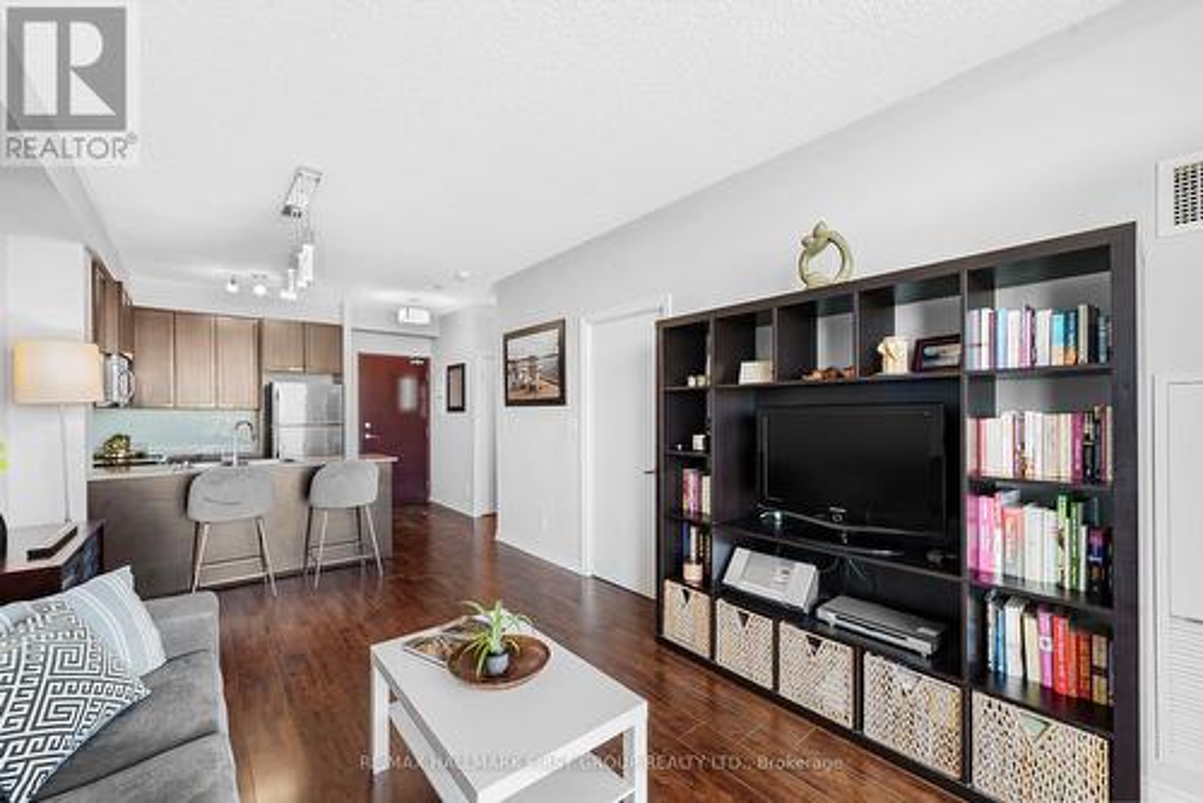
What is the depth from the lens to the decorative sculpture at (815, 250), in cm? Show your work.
Opposite edges: (820, 221), (820, 286)
Actual span parallel to the image plane ≈ 27.5 cm
Apparent span = 286 - 221 = 65 px
Focal length ≈ 530 px
Distance from the camera = focal length * actual span / apparent span = 530 * 27.5 / 65 = 224.2 cm
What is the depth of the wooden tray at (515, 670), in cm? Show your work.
Opposite edges: (448, 671), (550, 652)
Actual span parallel to the image plane ≈ 32.6 cm
Apparent span = sqrt((550 - 448)^2 + (671 - 652)^2) = 104 px
Distance from the camera = focal length * actual span / apparent span = 530 * 32.6 / 104 = 166.1 cm
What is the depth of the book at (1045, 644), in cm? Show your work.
Opposite edges: (1045, 610), (1046, 688)
Actual span parallel to the image plane ≈ 25.2 cm
Apparent span = sqrt((1046 - 1045)^2 + (688 - 610)^2) = 78 px
Distance from the camera = focal length * actual span / apparent span = 530 * 25.2 / 78 = 171.2 cm
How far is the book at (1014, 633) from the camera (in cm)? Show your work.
Opposite edges: (1014, 598), (1014, 677)
Actual span parallel to the image plane ≈ 26.7 cm
Apparent span = 677 - 598 = 79 px
Distance from the camera = focal length * actual span / apparent span = 530 * 26.7 / 79 = 179.1 cm
